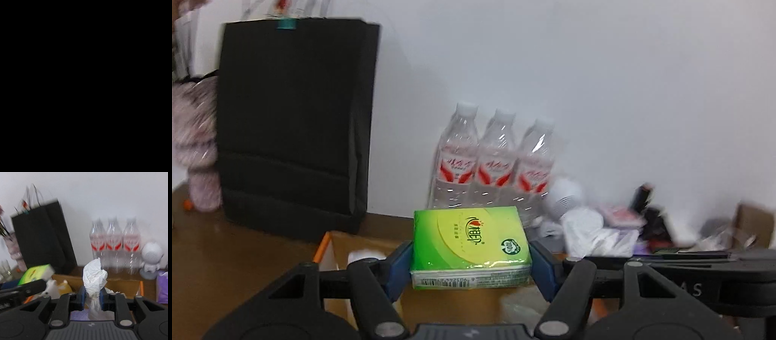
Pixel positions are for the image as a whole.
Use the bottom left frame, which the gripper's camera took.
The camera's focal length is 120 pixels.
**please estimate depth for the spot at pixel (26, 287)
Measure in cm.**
It's roughly 13 cm from the lens.

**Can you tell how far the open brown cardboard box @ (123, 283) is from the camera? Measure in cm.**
Close to 33 cm.

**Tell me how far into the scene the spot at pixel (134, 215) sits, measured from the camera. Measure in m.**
The spot at pixel (134, 215) sits about 0.37 m away.

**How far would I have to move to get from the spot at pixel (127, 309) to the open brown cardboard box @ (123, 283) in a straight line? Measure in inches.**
11 in or so.

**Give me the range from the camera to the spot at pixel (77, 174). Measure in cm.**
Maybe 36 cm.

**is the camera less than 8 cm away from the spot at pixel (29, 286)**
No.

